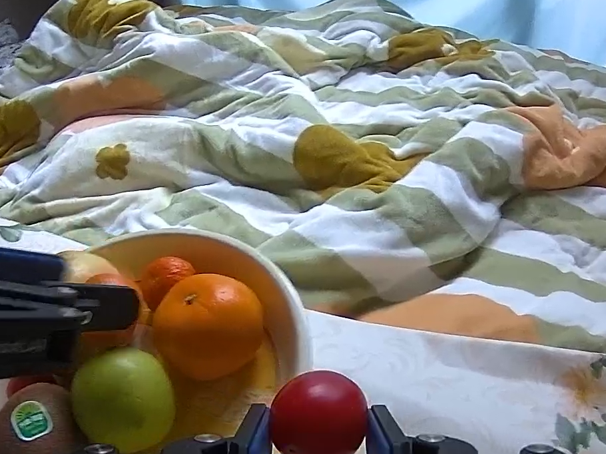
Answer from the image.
**Quick check: width of the orange at pixel column 210, row 317, in centimetres? Number only.**
5

**What is the direct line distance between the tangerine at pixel column 162, row 272 and the orange at pixel column 210, row 317, in centimetres? Number only.**
6

**Need depth of the red fruit at pixel column 321, row 411 from the camera. Measure in centimetres. Number only.**
13

